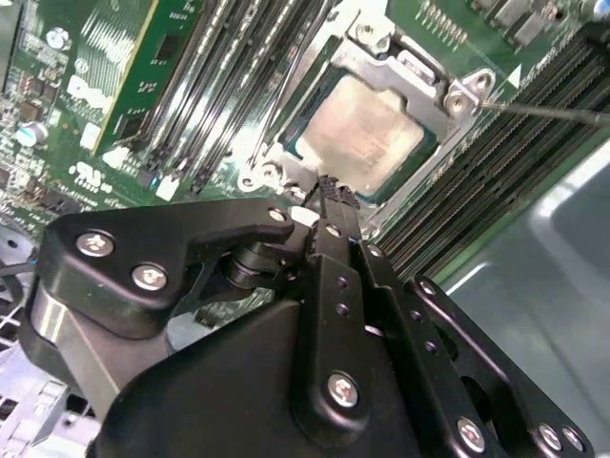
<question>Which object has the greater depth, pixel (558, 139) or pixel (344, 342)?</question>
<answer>Pixel (558, 139)</answer>
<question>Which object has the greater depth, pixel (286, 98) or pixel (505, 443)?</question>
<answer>Pixel (286, 98)</answer>
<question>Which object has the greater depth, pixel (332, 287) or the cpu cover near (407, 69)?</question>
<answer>The cpu cover near (407, 69)</answer>
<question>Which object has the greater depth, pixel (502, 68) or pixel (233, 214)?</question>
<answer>Pixel (502, 68)</answer>
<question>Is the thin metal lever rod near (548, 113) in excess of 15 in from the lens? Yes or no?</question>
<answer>No</answer>
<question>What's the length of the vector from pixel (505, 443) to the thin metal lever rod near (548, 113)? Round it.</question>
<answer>5 in</answer>
